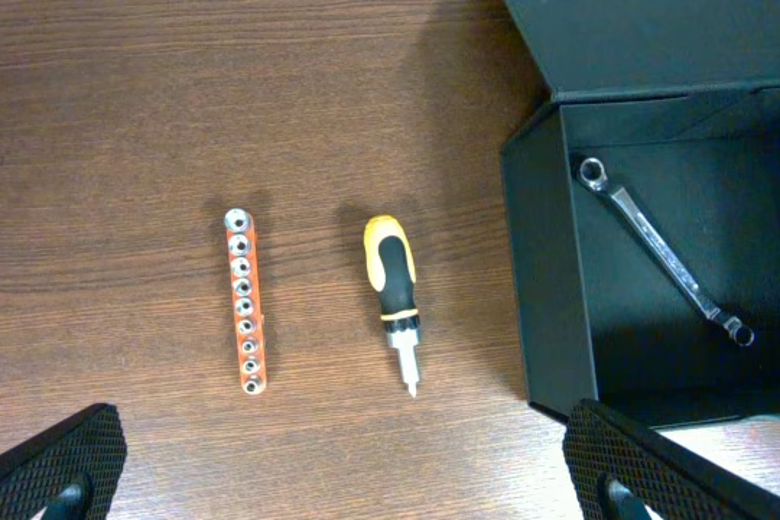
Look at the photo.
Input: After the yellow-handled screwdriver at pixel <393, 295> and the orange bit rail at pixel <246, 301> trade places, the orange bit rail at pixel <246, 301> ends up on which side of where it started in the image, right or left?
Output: right
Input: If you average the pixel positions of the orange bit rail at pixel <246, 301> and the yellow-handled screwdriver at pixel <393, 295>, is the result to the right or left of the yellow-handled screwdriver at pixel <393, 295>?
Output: left
